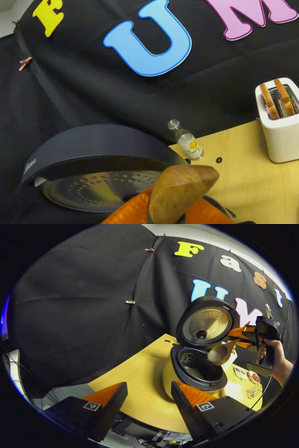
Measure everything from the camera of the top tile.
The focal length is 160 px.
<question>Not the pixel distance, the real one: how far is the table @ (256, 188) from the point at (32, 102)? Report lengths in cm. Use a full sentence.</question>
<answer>The vector from the table @ (256, 188) to the point at (32, 102) has a length of 123.2 cm.</answer>
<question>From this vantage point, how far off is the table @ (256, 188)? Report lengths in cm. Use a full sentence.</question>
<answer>The camera's distance to the table @ (256, 188) comes out to 29.5 cm.</answer>
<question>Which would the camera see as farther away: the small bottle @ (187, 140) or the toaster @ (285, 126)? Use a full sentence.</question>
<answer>Between the small bottle @ (187, 140) and the toaster @ (285, 126), the greater distance from the camera belongs to the small bottle.</answer>
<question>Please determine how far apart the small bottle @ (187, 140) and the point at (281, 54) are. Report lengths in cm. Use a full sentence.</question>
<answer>The distance separating the small bottle @ (187, 140) and the point at (281, 54) is roughly 52.4 cm.</answer>
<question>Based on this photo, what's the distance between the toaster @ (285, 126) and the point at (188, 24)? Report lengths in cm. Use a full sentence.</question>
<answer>Between the toaster @ (285, 126) and the point at (188, 24), the distance is 48.1 cm.</answer>
